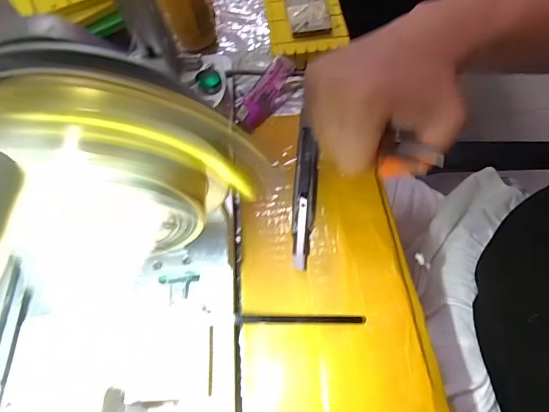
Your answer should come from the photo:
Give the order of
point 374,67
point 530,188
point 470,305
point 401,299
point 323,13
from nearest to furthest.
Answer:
point 374,67 → point 401,299 → point 470,305 → point 323,13 → point 530,188

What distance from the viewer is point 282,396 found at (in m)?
0.267

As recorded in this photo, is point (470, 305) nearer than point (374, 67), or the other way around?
point (374, 67)

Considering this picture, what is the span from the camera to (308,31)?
0.397 m

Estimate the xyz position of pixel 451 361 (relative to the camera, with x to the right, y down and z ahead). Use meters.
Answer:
(0.145, 0.126, 0.315)

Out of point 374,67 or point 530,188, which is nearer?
point 374,67

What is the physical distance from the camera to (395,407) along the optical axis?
253 mm

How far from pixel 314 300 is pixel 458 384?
5.27 inches

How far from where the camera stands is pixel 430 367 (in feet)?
0.876

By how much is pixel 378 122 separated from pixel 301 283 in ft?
0.439

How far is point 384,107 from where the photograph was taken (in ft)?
0.756

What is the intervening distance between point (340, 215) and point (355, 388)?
0.413 ft

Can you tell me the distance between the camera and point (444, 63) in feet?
0.831

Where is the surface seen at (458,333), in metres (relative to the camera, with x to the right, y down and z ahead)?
(0.155, 0.107, 0.322)

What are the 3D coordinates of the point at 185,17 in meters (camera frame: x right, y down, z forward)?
(-0.091, -0.197, 0.408)

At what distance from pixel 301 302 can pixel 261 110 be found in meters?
0.184

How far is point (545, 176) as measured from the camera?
466mm

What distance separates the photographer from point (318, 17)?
0.400 metres

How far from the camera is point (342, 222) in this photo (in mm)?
314

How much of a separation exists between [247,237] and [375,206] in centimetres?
10.8

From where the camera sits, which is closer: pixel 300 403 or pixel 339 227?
pixel 300 403

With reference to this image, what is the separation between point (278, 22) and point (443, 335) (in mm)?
352

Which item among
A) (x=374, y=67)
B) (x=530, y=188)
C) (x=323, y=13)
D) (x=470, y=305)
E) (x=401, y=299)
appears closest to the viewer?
(x=374, y=67)
